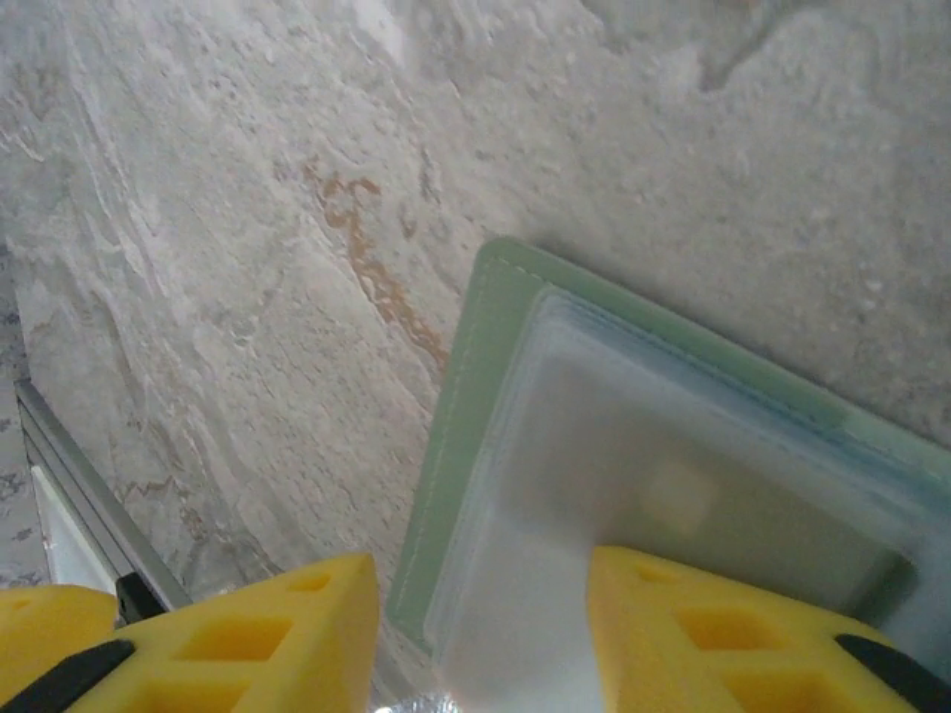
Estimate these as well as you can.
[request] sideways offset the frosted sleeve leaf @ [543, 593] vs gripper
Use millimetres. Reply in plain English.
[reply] I need to move sideways to line up with the frosted sleeve leaf @ [543, 593], and the move is 11 mm right.
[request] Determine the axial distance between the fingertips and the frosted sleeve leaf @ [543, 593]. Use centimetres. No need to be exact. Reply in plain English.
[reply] For the fingertips to be even with the frosted sleeve leaf @ [543, 593], the arm must advance 1 cm.
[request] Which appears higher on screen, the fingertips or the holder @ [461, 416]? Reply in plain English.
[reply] The holder @ [461, 416] is higher in the picture.
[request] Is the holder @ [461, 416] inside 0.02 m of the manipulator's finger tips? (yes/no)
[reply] no
